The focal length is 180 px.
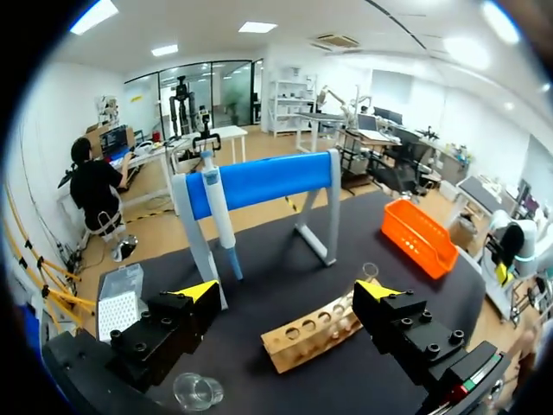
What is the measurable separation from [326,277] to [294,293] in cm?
9.0

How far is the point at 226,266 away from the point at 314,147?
3.017 metres

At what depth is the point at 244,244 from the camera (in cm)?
49.4

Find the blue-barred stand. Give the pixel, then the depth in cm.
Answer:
(268,177), 29.3 cm

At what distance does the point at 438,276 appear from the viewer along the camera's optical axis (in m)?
0.380

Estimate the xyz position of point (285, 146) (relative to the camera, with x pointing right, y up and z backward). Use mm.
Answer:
(-7, 1435, -3573)

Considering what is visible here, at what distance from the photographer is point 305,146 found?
3600mm

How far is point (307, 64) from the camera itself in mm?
3550

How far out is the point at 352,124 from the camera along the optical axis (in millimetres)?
2455

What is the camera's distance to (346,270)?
441 mm

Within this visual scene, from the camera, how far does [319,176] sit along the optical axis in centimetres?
33.8

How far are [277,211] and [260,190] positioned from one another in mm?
1590

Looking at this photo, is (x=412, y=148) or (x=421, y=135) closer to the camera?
(x=412, y=148)

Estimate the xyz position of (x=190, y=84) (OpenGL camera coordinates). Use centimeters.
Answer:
(-272.4, 378.3, -369.4)

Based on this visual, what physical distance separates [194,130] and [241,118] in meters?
2.979

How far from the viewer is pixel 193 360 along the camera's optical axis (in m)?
0.240

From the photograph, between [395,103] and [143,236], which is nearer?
[143,236]

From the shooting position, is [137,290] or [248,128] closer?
[137,290]
